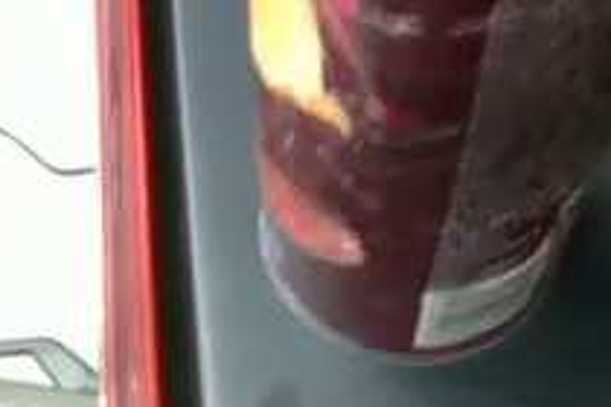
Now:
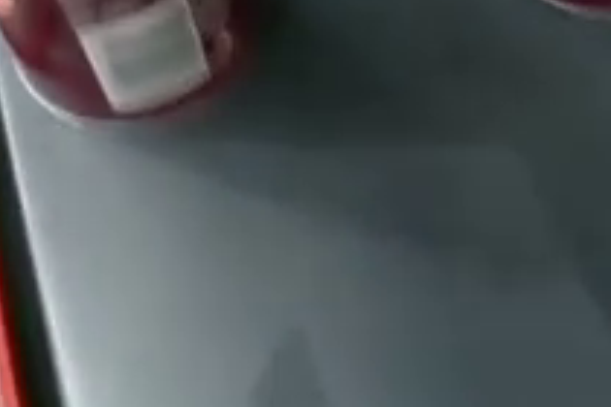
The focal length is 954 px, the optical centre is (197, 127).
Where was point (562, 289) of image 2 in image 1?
out of view
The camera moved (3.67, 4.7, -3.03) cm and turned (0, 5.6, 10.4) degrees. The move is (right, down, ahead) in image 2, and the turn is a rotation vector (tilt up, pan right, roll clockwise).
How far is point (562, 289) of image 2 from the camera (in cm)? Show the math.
Same point in image 1: out of view, so can't triangulate
Depth by eye ~ 20.0 cm
